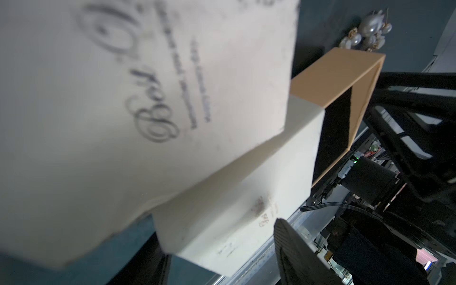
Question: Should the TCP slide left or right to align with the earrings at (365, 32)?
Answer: Looks like right.

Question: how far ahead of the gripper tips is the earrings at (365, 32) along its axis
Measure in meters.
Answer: Still 0.079m.

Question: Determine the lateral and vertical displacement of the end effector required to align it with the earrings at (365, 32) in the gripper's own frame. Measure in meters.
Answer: Move 0.105m right and 0.101m up.

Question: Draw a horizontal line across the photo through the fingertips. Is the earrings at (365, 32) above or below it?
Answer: In the photo, the earrings at (365, 32) is above the fingertips.

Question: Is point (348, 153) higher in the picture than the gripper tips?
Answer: Yes.

